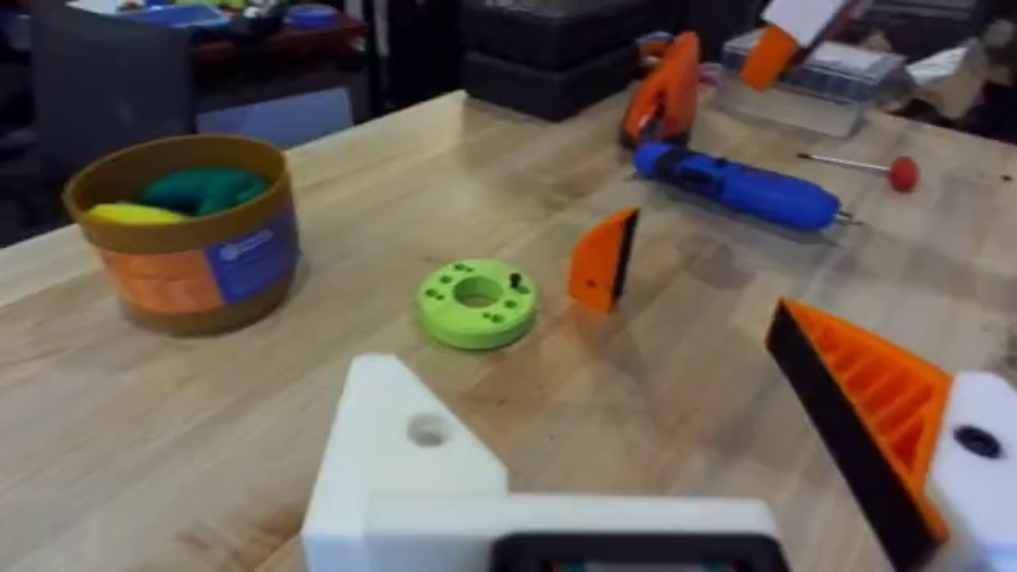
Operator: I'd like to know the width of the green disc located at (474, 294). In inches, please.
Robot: About 3.4 in.
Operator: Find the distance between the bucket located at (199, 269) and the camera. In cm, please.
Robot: About 37.4 cm.
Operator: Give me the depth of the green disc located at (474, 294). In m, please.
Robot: About 0.458 m.
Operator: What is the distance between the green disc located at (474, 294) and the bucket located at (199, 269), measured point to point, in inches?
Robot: About 7.6 in.
